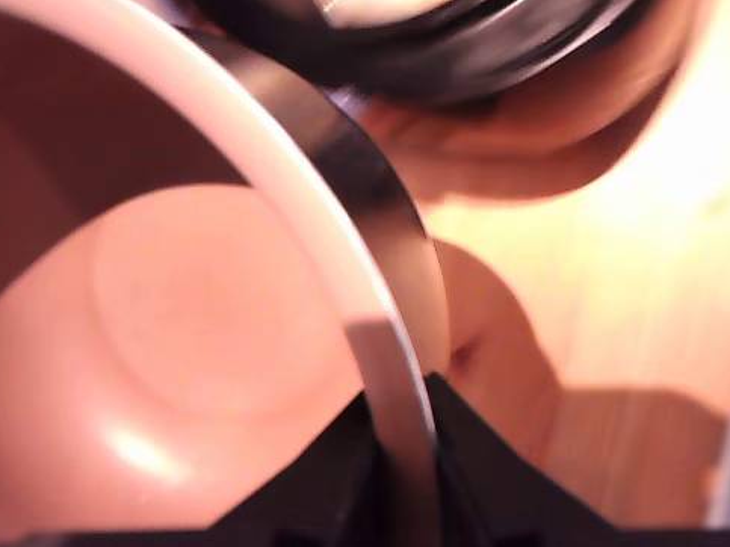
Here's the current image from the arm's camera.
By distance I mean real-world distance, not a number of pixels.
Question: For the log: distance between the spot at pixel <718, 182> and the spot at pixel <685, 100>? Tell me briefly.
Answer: Looks like 1.9 inches.

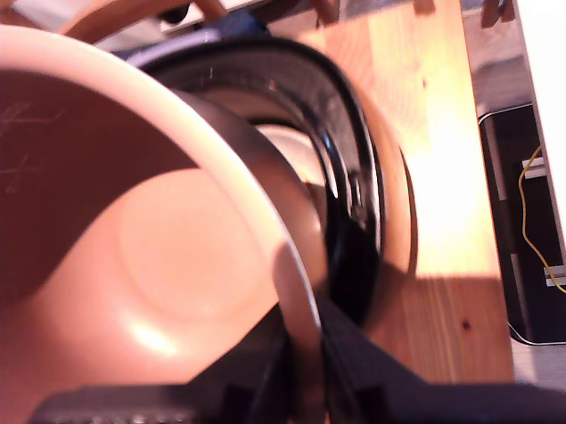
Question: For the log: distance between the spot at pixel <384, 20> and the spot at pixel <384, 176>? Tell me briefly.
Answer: Looks like 9.5 inches.

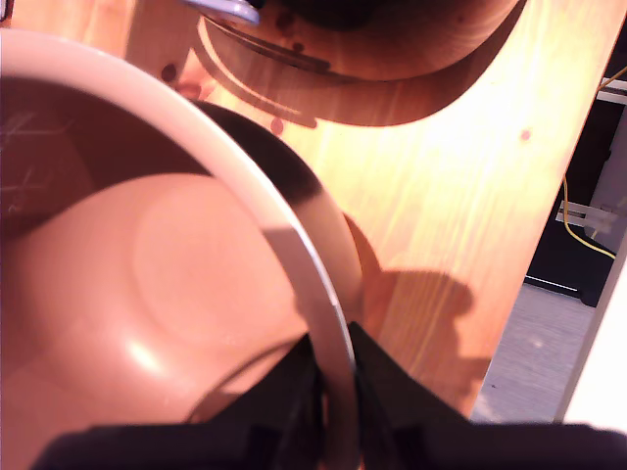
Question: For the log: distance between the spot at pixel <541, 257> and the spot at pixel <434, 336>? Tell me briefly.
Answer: Looks like 27.4 inches.

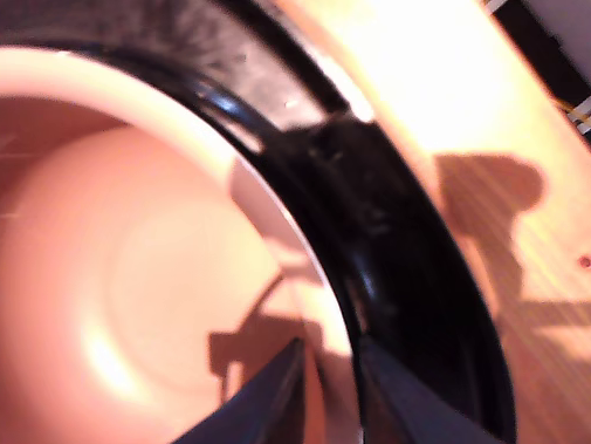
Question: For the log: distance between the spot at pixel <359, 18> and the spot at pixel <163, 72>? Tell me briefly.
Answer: Looks like 7.2 inches.

